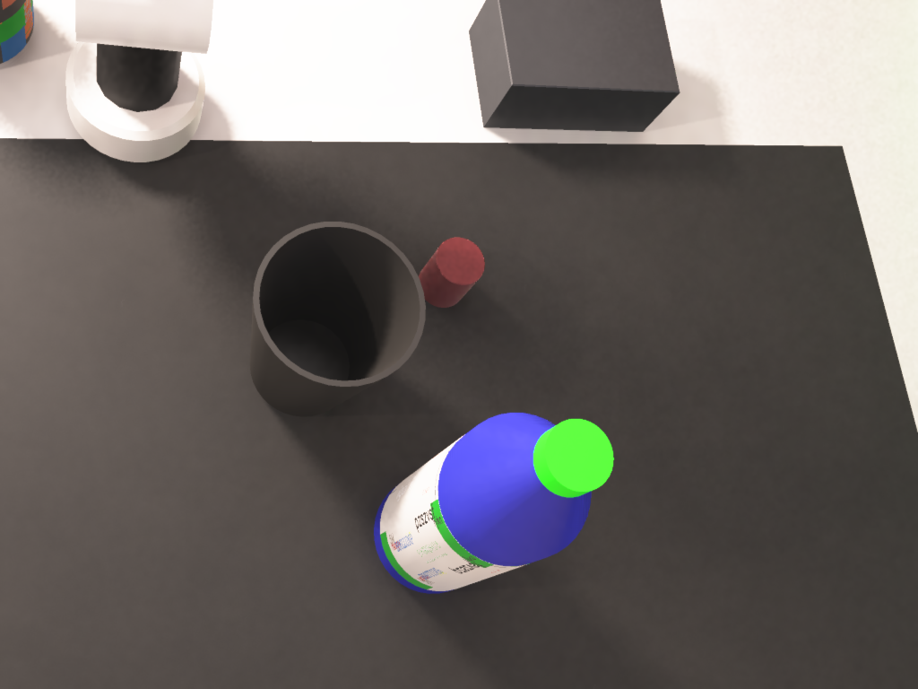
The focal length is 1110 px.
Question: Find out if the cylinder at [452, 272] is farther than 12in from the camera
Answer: Yes.

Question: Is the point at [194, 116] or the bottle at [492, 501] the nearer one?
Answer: The bottle at [492, 501].

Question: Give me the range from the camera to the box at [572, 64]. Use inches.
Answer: 27.9in.

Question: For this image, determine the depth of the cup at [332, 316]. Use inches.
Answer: 25.4in.

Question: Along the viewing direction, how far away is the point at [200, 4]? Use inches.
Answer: 21.3in.

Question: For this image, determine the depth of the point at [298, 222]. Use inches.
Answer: 26.7in.

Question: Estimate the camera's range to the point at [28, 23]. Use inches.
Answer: 25.2in.

